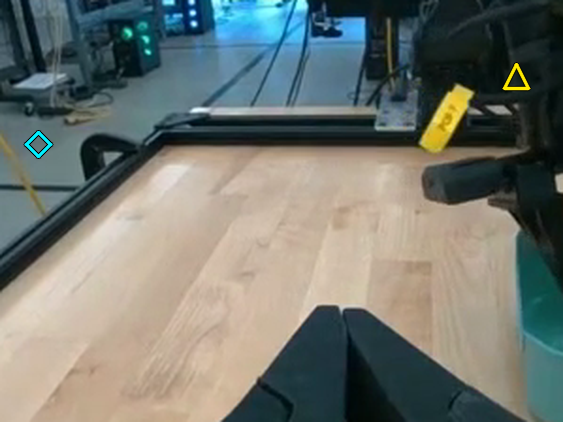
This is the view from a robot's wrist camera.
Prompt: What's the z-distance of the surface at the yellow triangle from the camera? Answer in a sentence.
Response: From the lens, the surface at the yellow triangle is about 13.6 in away.

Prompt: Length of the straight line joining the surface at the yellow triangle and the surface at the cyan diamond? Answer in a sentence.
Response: The actual distance between the surface at the yellow triangle and the surface at the cyan diamond is close to 149.4 in.

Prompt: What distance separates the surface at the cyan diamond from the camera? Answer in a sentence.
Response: The range from the camera to the surface at the cyan diamond is 148.1 in.

